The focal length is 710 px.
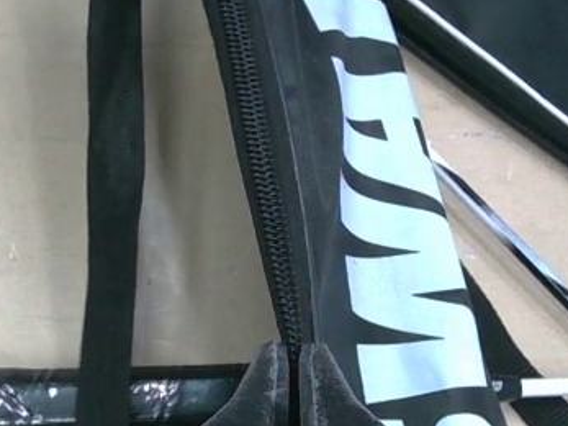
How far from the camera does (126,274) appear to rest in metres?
0.260

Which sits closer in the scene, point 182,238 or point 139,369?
point 139,369

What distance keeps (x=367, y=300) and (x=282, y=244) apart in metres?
0.064

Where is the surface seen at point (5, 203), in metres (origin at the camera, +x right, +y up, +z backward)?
(-0.104, 0.003, -0.270)

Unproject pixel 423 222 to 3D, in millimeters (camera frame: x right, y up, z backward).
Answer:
(42, -3, -216)

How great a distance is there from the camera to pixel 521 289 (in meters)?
0.301

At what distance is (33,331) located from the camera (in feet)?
0.840

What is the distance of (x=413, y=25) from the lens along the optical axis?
0.318 metres

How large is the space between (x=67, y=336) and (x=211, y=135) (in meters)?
0.099

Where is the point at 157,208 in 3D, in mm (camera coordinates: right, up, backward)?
(-49, 1, -281)

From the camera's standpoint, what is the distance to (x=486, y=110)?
32.9cm

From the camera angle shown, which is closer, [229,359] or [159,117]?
[229,359]

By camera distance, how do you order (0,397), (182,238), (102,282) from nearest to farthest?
(0,397) → (102,282) → (182,238)

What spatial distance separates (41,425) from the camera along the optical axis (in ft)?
0.740

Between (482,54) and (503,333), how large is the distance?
12.3 centimetres

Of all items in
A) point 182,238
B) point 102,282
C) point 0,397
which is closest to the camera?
point 0,397

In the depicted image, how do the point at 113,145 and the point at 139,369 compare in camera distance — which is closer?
the point at 139,369

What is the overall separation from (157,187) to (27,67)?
0.071 m

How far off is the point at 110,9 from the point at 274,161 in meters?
0.173

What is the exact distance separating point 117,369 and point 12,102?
0.387ft

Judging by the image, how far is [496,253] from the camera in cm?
30.4

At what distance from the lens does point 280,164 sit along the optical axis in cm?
15.3

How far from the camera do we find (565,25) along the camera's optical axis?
1.119 feet
